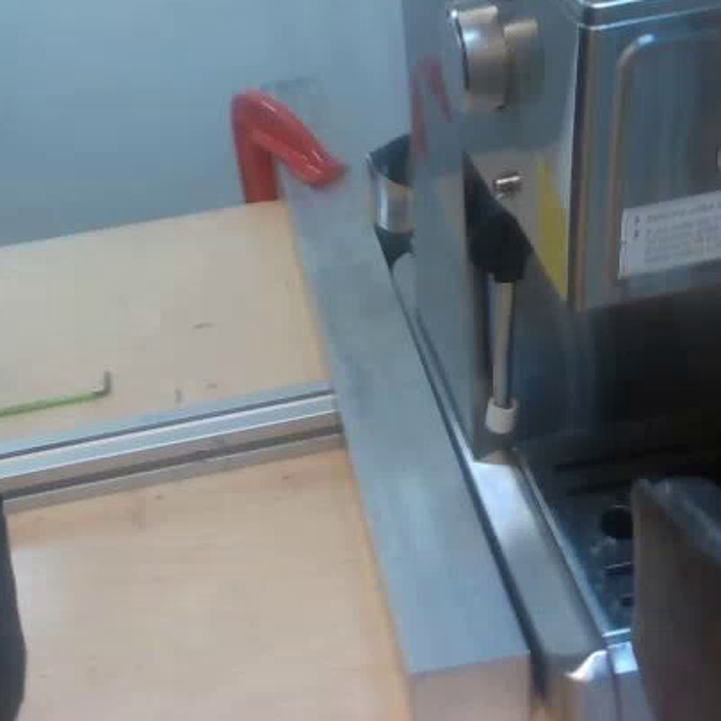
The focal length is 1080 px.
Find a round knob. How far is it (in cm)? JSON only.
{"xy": [481, 54], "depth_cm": 34.7}
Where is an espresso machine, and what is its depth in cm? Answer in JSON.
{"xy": [623, 31], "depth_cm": 28.1}
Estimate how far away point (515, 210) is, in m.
0.383
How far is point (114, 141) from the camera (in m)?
0.968
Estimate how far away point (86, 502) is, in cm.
59.9
